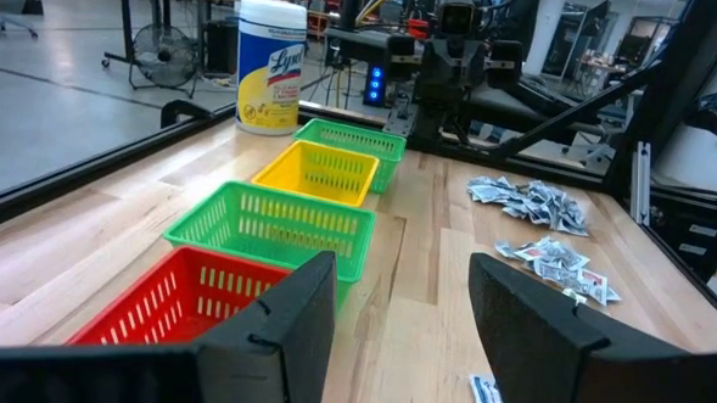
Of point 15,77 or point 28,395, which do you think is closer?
point 28,395

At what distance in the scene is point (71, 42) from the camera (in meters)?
3.699

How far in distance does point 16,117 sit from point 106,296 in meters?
2.785

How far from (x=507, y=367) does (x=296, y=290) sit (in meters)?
0.047

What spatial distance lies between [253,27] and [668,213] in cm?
74.3

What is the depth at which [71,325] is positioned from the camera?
268 millimetres

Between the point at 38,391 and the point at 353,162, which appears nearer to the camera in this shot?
the point at 38,391

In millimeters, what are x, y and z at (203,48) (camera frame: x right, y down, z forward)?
(-1283, -1276, 3289)

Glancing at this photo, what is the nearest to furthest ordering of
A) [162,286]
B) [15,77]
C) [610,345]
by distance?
1. [610,345]
2. [162,286]
3. [15,77]

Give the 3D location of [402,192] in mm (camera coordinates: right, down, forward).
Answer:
(52, -10, 469)

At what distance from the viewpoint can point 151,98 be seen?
9.132 feet

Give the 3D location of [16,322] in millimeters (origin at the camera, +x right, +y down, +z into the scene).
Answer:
(-227, 80, 267)

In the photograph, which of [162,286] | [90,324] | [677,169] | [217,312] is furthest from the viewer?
[677,169]

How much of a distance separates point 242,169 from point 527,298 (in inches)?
17.30

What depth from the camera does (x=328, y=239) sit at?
1.218ft

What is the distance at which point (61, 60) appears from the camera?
335.7cm

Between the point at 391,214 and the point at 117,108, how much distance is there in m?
2.733

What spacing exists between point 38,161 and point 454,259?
7.565 feet

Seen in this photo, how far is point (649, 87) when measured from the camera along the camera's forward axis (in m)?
0.618

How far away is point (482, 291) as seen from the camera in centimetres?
9.4

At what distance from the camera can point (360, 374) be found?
0.258 metres

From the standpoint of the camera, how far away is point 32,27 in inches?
147.53
